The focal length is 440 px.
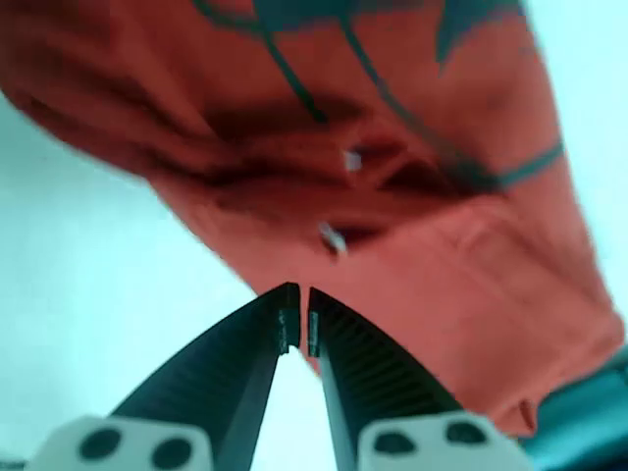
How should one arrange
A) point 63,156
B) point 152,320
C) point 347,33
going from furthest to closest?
point 152,320, point 63,156, point 347,33

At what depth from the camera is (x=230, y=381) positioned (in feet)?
0.299

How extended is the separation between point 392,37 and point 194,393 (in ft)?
0.341

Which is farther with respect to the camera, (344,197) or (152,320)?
(152,320)

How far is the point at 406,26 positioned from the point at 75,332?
174 mm

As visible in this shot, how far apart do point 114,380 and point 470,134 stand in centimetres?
18.0

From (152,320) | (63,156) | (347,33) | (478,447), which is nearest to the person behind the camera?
(478,447)

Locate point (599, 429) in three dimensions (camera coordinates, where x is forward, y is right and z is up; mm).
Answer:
(164, 102, -72)

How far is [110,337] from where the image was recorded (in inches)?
7.38

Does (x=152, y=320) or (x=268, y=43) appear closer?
(x=268, y=43)

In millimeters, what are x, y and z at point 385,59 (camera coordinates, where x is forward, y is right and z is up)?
(127, 18, 51)

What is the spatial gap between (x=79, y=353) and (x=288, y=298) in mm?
122

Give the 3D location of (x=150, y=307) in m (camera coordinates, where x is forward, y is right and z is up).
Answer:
(0.178, -0.069, -0.029)

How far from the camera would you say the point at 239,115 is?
0.137m

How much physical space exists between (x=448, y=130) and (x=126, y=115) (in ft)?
0.318

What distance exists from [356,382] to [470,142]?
8.1 cm

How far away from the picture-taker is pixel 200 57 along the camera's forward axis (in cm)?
12.9

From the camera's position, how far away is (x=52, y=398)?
207 millimetres

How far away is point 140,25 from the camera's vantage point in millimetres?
123

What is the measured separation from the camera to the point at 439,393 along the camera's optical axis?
0.287ft

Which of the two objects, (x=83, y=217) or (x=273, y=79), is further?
(x=83, y=217)

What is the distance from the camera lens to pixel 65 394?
0.206 meters

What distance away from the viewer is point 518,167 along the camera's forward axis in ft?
0.441
